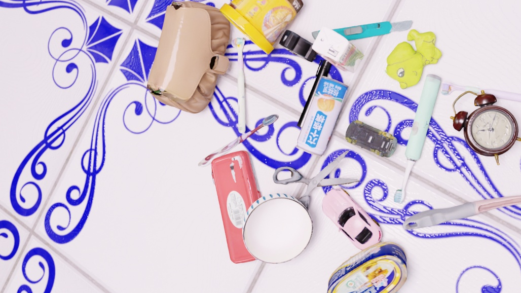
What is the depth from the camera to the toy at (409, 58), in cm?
79.8
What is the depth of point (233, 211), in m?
0.835
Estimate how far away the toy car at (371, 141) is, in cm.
79.8
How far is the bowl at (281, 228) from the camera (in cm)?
79.2
